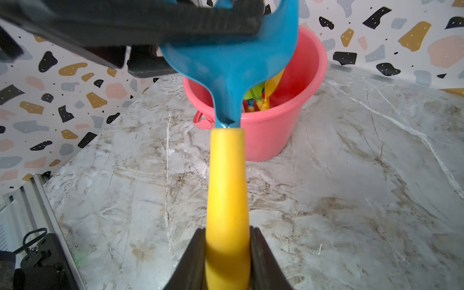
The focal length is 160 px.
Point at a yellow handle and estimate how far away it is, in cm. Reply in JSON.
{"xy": [228, 264], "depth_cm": 6.0}
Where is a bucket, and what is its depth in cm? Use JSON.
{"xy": [268, 126], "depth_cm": 22.3}
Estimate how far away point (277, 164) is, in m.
0.346
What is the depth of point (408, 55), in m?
0.361
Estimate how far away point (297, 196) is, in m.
0.308
